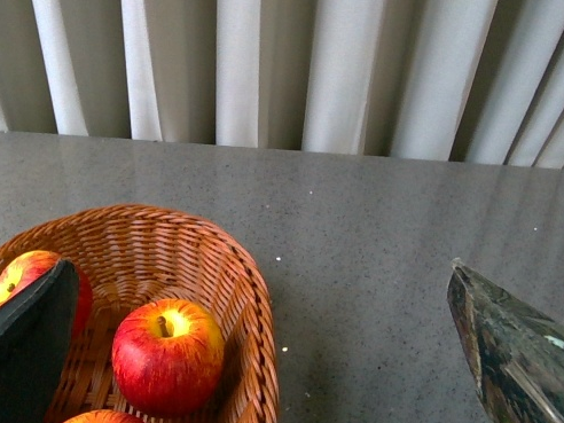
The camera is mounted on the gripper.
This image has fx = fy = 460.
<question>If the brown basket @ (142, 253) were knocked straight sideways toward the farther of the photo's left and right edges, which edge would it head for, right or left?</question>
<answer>right</answer>
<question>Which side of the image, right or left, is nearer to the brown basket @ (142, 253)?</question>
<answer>left</answer>
